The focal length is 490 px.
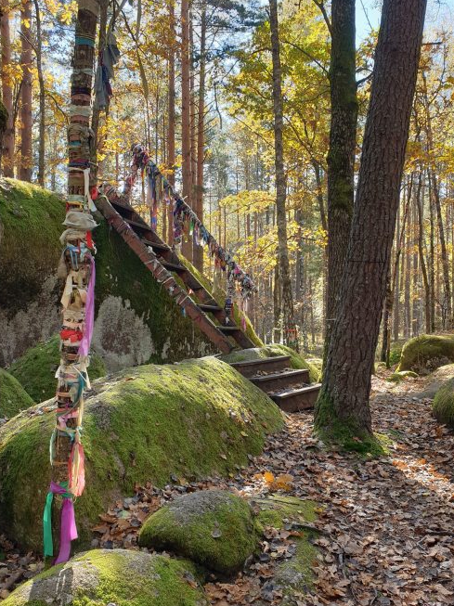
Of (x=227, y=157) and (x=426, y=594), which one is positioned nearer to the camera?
(x=426, y=594)

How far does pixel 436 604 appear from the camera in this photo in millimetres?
3333

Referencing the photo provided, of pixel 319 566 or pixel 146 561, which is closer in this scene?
pixel 146 561

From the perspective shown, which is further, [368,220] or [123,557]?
[368,220]

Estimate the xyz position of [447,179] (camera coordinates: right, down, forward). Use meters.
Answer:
(11.25, -6.30, 25.75)

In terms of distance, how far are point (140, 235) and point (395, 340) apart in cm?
2349

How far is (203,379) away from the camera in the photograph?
6231 mm

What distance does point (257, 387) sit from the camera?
25.8ft

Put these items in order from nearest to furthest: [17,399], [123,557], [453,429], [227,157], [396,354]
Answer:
[123,557] → [17,399] → [453,429] → [396,354] → [227,157]

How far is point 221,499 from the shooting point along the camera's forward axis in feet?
12.3

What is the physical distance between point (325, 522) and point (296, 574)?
0.96 metres

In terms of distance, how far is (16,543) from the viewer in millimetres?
3691

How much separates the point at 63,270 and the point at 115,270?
18.1ft

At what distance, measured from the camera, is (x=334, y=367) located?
653 centimetres

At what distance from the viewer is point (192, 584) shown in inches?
121

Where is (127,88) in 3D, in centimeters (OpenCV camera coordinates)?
(-346, -742, 1718)

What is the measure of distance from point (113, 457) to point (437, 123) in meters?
17.0

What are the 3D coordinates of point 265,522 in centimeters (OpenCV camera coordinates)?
(32, 182, 401)

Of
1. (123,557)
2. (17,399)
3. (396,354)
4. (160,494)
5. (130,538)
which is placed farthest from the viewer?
(396,354)

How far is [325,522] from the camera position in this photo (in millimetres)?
4324

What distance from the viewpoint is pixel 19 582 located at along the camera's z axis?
3273mm

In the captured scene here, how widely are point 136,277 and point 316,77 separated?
28.9ft

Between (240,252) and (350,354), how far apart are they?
37.1 ft
